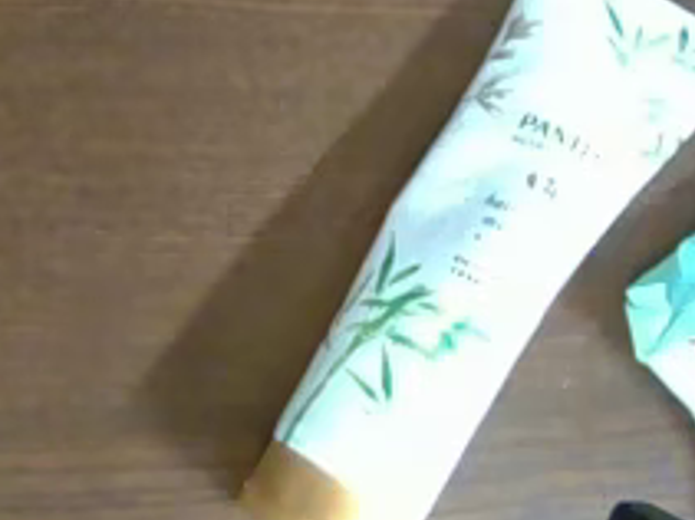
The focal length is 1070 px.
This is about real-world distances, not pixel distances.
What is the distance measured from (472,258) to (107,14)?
0.449 ft

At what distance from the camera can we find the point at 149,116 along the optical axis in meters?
0.34

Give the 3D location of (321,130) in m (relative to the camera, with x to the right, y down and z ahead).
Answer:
(-0.010, -0.043, 0.359)

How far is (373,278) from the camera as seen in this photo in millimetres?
342

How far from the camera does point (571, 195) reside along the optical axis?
1.142 feet

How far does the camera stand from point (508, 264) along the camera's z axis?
0.34 metres

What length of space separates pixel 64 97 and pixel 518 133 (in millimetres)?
142

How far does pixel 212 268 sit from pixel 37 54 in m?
0.09

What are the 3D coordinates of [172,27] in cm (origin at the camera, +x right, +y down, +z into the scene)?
(-5.7, -7.6, 34.5)

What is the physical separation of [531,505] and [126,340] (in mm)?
144

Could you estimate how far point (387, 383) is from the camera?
12.81 inches

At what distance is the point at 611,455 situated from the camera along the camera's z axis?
0.39 m

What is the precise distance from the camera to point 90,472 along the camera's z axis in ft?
1.12

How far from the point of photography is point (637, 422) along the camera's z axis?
39.0 centimetres

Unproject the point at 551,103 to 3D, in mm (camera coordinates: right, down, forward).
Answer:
(59, -48, 349)

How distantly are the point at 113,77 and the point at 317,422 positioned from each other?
12.6cm

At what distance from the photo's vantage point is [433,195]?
0.35 meters

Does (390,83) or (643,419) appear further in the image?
(643,419)

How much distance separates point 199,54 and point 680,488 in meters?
0.21
